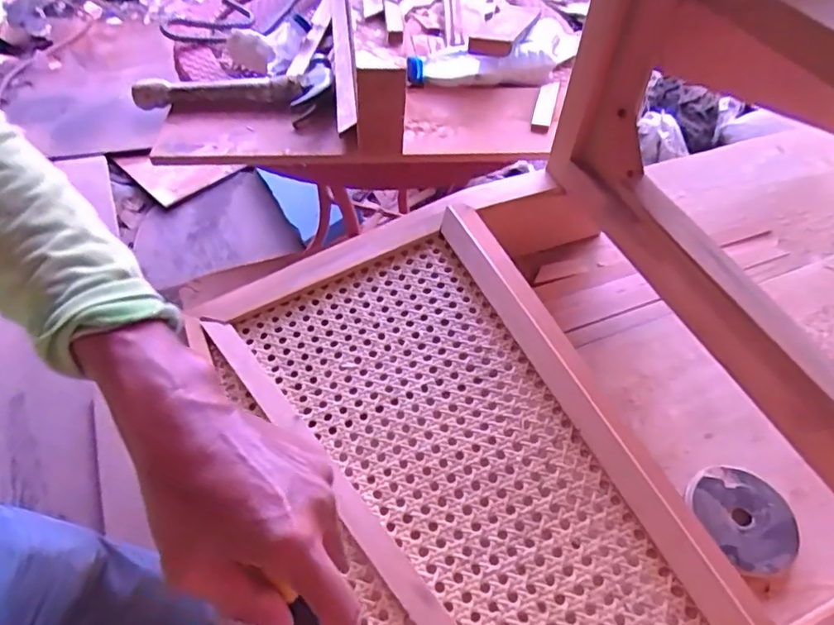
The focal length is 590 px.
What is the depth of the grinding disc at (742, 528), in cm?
48.1
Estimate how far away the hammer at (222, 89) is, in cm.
67.2
